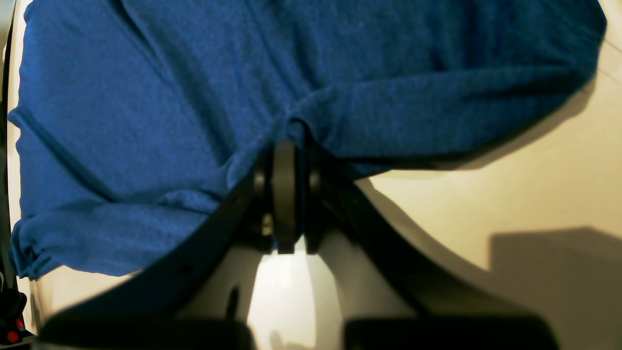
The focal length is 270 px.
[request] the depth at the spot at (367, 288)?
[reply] 6.4cm.
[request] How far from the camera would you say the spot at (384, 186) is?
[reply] 11.5cm.
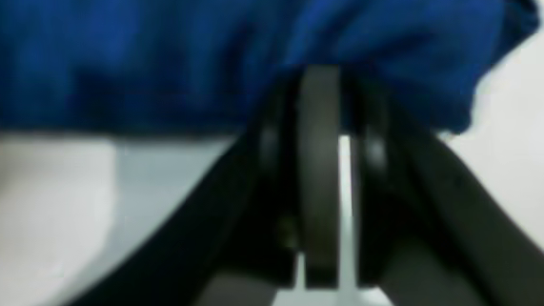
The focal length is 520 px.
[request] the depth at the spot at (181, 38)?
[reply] 13.5cm.
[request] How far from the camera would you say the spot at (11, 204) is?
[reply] 16.4cm.
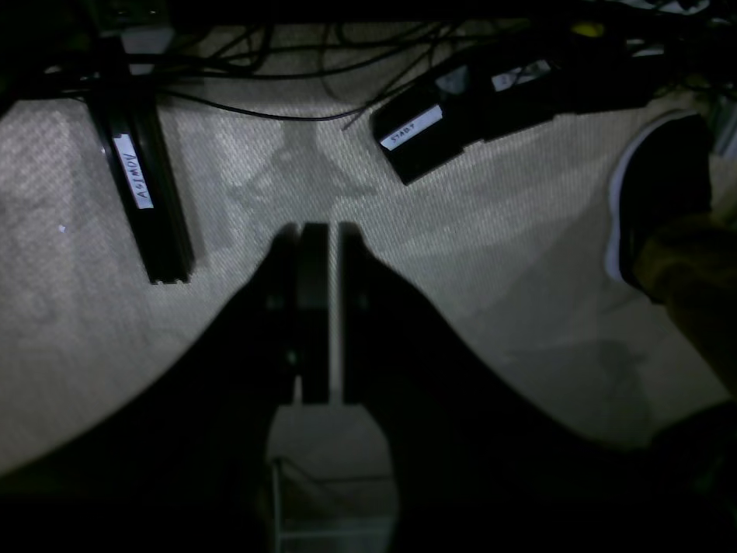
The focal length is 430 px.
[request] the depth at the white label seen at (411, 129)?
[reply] 55.6cm.
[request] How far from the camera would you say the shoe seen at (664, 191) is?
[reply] 59.7cm.
